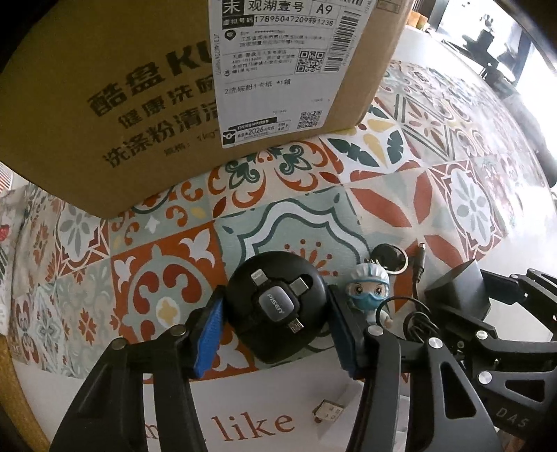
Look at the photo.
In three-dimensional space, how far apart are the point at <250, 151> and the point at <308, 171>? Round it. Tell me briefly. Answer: approx 4 cm
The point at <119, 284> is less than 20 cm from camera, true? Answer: Yep.
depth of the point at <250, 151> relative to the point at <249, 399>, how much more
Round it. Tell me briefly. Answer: About 3 cm further away.
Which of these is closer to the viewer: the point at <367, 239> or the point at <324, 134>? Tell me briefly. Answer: The point at <367, 239>, it seems.
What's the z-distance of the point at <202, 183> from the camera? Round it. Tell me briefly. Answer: The point at <202, 183> sits about 14 cm away.
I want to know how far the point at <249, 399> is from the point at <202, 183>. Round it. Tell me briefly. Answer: Straight line: 15 cm.
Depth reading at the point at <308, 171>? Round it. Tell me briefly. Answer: Roughly 15 cm from the viewpoint.
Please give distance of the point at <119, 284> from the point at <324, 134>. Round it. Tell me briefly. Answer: Around 20 cm, point to point.
